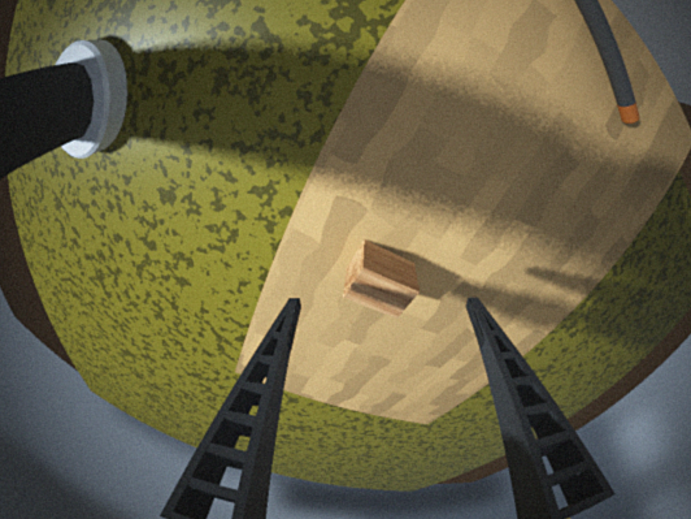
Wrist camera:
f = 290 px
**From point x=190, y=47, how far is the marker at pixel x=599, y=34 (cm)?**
24.6

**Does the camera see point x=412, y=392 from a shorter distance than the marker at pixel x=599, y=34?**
no

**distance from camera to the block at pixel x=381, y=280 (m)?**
0.169

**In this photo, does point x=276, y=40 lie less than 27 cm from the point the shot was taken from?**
yes

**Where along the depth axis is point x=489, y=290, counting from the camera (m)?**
0.208

